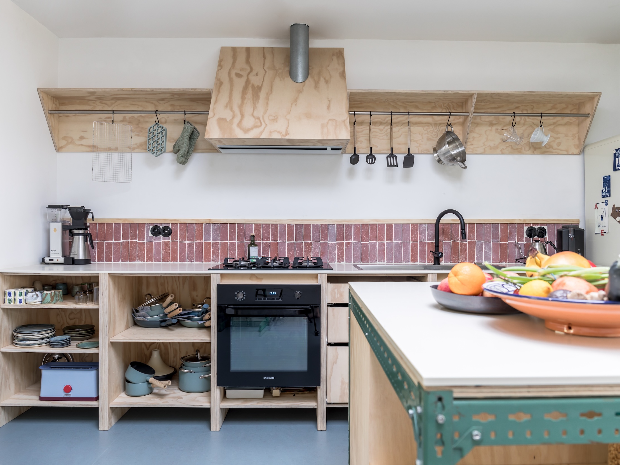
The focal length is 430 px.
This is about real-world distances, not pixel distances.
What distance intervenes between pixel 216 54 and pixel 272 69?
59 cm

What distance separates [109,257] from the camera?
3.06 m

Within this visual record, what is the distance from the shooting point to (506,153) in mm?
3097

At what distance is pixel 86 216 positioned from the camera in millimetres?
2950

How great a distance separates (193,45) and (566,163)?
112 inches

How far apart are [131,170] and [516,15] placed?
2785mm

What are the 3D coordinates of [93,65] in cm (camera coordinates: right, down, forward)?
(-156, -121, 312)

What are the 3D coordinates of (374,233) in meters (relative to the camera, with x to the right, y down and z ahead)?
(0.46, 0.00, 3.06)

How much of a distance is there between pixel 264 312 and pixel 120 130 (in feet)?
5.73

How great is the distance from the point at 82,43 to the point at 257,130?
5.27ft

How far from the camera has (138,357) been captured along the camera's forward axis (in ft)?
9.65

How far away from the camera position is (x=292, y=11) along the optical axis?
2686 mm

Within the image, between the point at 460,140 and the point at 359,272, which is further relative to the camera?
the point at 460,140

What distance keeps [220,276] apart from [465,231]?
1.65 m

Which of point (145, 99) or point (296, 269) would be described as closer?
point (296, 269)

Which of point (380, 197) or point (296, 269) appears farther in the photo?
point (380, 197)

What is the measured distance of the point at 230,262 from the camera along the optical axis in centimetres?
281

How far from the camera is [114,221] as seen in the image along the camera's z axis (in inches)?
121

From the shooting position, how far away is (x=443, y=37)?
3.04 metres

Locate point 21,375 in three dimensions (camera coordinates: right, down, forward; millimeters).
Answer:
(-1758, 870, 2645)

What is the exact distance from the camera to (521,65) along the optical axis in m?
3.10
